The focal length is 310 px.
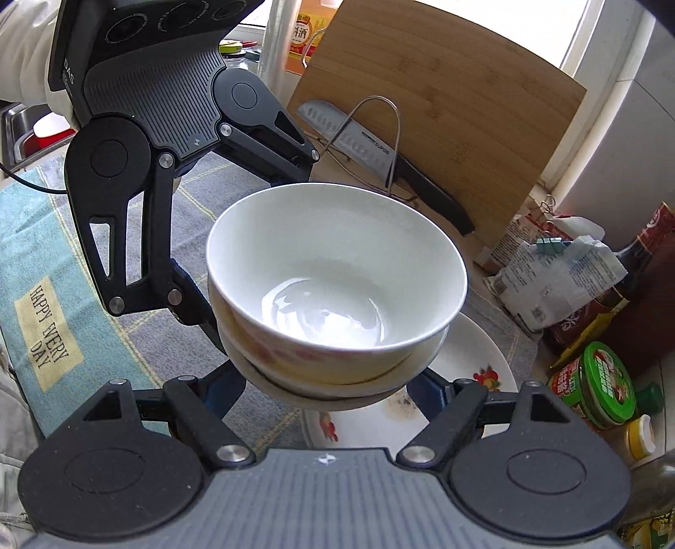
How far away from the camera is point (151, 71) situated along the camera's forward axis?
0.361 feet

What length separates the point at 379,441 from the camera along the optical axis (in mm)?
209

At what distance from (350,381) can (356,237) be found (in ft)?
0.274

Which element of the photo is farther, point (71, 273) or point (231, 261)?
point (71, 273)

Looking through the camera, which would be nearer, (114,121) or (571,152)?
(114,121)

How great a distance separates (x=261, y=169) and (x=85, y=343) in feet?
0.698

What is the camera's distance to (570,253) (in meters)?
0.277

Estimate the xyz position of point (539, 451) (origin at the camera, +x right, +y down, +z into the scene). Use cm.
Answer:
(4.4, 3.4, 4.9)

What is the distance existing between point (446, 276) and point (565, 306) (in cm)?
27.8

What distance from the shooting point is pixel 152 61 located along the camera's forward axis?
0.351 ft

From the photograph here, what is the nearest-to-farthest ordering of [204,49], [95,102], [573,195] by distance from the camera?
1. [95,102]
2. [204,49]
3. [573,195]

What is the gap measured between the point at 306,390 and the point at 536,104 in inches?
15.28

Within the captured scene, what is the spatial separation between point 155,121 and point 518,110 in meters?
0.366

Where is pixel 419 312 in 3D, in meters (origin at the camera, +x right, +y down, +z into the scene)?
(0.040, 0.010, 0.134)

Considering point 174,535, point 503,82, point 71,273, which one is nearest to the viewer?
point 174,535

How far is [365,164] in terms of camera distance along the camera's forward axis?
1.275 ft

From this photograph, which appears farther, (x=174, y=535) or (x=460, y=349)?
(x=460, y=349)

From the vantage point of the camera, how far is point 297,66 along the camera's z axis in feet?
1.512

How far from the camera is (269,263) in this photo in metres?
0.149

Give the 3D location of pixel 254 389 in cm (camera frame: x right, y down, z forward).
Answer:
(-5.7, 7.8, 23.3)

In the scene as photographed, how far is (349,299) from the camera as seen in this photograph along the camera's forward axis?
155 millimetres

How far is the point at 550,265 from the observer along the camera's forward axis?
301mm

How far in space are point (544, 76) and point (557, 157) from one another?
0.197m
